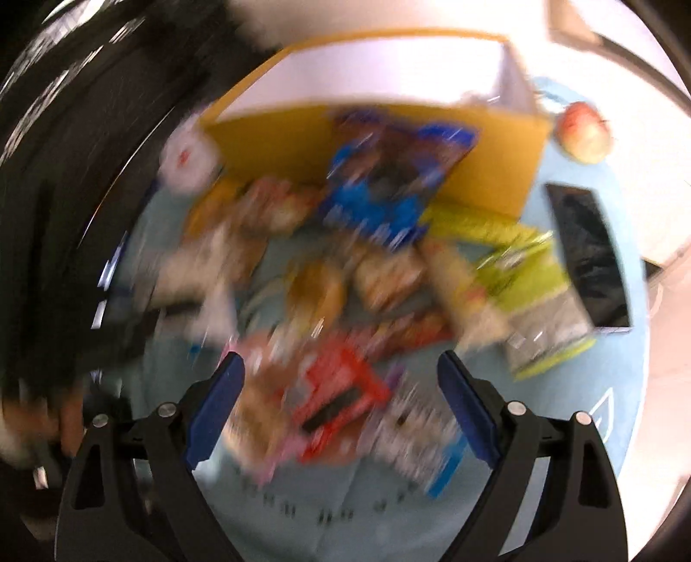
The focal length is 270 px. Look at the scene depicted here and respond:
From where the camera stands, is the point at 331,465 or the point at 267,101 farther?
the point at 267,101

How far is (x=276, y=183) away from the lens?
22.2 cm

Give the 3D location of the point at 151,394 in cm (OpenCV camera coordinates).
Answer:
(-23.2, 13.4, 24.1)

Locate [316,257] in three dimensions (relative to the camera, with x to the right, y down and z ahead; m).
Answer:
(-0.022, -0.022, 0.217)

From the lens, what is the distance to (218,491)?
176 millimetres

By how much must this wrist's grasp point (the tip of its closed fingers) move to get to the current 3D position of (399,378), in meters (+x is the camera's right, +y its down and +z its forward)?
(0.039, 0.030, 0.047)

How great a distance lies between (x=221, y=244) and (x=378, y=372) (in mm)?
144

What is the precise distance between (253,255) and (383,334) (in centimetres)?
15.6

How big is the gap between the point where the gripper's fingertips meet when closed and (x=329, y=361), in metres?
0.054

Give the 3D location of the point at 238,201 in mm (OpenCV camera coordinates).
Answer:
(-108, -85, 252)

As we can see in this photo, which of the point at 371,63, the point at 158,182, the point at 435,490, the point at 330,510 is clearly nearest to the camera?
the point at 435,490

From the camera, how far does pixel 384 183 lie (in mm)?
152

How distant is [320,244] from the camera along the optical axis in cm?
25.2

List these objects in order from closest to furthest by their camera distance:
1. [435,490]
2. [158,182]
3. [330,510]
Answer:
[435,490] < [330,510] < [158,182]

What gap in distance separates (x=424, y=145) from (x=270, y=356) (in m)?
0.202

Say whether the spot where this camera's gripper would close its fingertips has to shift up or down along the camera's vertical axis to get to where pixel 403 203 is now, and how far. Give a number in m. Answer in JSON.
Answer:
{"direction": "up", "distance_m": 0.086}

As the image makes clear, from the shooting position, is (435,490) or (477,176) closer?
(435,490)

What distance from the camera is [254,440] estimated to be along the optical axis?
0.157 m

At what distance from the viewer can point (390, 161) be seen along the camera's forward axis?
5.66 inches

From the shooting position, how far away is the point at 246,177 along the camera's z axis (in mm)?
290

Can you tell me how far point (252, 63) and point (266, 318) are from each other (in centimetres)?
50.0

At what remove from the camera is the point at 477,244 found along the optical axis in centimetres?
20.6

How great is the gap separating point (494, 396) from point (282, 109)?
0.222 meters

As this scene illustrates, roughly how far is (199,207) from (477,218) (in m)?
0.293

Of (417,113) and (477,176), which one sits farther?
(477,176)

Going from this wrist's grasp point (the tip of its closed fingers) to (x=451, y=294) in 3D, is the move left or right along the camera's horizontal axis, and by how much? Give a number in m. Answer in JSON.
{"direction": "right", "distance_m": 0.070}

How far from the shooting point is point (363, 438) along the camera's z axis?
0.529 feet
